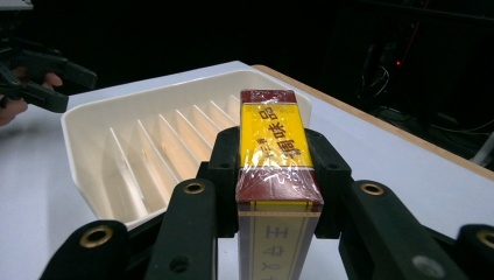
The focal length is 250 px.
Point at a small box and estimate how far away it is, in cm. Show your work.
Position in the image: (280, 202)
Endpoints: (238, 184), (316, 184)
Size in pixels = 316 - 238 = 78 px
Actual size ≈ 2.3 cm
Depth = focal length × actual size / size in pixels = 250 × 2.3 / 78 = 7.4 cm
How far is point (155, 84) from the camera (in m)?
0.522
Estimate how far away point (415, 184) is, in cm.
30.7
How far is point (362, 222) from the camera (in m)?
0.061
